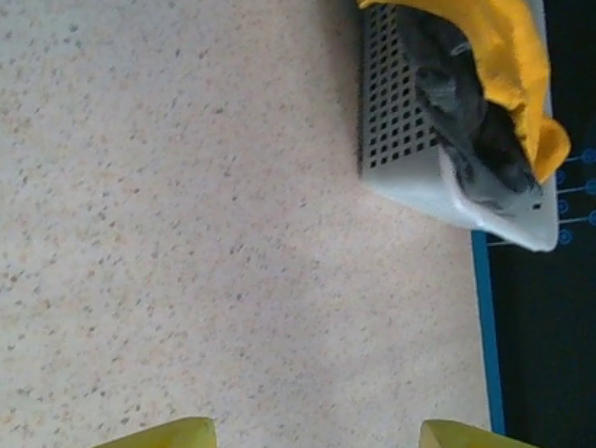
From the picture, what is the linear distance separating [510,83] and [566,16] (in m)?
0.346

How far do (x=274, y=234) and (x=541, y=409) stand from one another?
47.0 cm

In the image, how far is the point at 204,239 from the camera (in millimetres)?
368

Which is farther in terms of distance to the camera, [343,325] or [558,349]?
[558,349]

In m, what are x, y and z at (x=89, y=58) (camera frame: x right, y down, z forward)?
(-0.117, -0.093, 0.322)

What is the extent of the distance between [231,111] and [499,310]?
1.588ft

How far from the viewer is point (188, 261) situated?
35.6 cm

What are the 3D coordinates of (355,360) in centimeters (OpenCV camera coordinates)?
(4.9, 11.5, 47.5)

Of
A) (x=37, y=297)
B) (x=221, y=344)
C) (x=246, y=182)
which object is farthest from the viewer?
(x=246, y=182)

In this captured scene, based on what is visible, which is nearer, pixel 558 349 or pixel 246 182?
pixel 246 182

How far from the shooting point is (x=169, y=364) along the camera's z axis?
1.101 feet

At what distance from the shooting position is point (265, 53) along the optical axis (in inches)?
17.20

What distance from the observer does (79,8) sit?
321 mm

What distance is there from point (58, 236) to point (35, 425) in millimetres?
94

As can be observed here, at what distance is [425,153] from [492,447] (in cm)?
38.1

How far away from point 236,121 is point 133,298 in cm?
15.0

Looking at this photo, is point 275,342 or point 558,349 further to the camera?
point 558,349

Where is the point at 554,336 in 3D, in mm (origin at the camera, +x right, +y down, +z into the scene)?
(313, 137, 677)

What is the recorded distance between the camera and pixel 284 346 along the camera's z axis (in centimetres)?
41.1

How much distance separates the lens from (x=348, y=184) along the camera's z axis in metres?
0.498

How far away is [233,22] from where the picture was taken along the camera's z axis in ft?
1.360

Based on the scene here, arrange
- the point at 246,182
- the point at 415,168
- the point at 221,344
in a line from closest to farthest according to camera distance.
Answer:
1. the point at 221,344
2. the point at 246,182
3. the point at 415,168

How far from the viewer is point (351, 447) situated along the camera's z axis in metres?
0.455
